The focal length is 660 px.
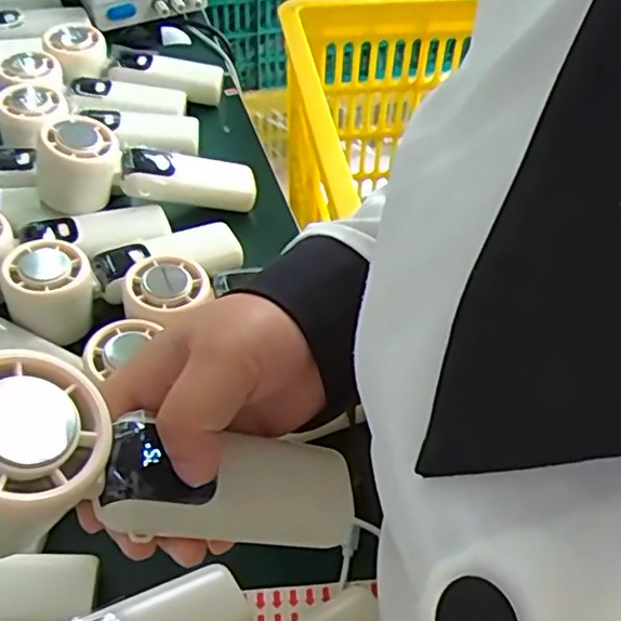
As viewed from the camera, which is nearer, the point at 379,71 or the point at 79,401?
the point at 79,401

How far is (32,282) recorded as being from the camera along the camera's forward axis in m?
0.43

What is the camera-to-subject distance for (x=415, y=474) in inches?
5.65

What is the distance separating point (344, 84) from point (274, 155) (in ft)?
2.02

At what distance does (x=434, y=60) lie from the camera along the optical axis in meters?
0.75

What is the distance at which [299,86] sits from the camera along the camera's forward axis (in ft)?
2.34

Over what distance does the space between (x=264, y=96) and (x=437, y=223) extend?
1150 mm

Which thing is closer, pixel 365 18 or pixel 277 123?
pixel 365 18

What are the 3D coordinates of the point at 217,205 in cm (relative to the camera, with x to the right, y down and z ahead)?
(-7.6, -8.7, 54.7)

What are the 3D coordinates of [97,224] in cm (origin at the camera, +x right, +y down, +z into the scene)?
(-16.0, -6.5, 49.8)

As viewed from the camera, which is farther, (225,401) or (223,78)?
(223,78)

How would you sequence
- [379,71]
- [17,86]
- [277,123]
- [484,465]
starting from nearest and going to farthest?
[484,465]
[17,86]
[379,71]
[277,123]

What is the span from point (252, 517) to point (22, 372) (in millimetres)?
100

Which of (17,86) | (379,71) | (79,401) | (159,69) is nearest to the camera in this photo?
(79,401)

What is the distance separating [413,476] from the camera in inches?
5.66

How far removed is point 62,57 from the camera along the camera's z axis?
2.015 ft

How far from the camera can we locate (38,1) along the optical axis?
0.73 m

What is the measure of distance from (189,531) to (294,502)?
4.4 cm

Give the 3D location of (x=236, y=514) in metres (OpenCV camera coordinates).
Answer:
(-0.028, 0.077, 0.251)

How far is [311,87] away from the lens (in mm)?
722

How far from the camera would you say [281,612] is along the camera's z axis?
0.36 meters

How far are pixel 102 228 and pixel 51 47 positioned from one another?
0.772 feet

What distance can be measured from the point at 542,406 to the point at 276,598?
0.28 metres
